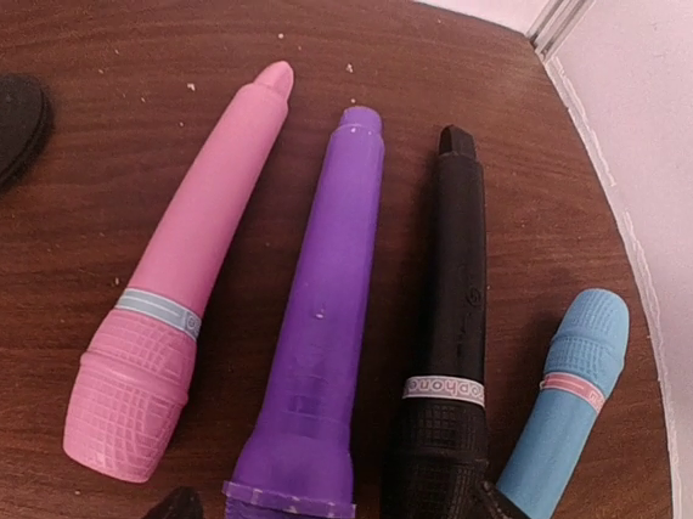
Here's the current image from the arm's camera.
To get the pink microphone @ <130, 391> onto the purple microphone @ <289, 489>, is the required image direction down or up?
down

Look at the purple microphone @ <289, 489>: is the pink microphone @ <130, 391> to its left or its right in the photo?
left

